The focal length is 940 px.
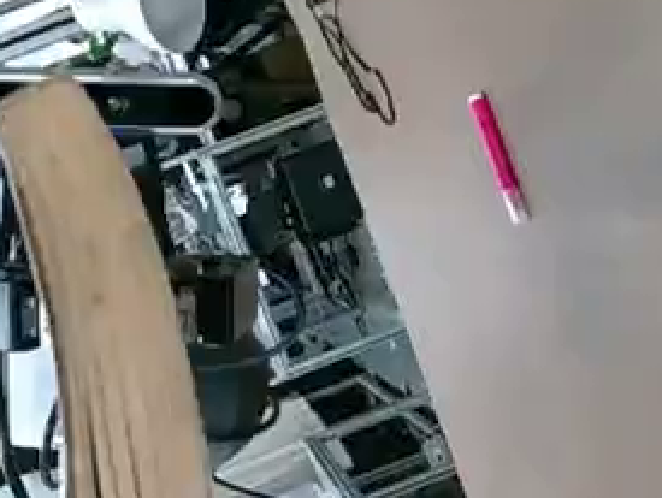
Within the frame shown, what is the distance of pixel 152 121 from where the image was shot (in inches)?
16.64

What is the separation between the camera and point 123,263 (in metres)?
0.151

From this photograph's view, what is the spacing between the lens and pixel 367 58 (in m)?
1.287

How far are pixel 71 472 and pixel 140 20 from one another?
85.0 centimetres

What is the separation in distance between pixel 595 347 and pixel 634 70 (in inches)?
11.93

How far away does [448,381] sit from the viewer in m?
1.479

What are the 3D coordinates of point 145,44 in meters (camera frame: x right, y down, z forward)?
(-0.188, -0.204, 0.961)

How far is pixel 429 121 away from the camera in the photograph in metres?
1.129

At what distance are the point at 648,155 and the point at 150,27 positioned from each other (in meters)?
0.500

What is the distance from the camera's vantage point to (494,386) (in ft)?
4.078

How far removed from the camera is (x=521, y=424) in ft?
3.877

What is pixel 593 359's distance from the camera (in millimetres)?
891

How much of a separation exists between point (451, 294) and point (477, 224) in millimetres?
223

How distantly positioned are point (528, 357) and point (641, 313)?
321 millimetres

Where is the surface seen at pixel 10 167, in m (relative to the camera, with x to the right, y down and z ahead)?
(-0.055, -0.014, 0.160)

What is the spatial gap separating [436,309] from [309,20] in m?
0.498

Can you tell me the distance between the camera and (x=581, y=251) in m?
0.837

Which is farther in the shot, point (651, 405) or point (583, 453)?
point (583, 453)

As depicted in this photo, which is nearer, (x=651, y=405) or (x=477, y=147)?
(x=651, y=405)

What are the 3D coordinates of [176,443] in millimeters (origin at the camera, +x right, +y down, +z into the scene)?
(-24, 30, 142)
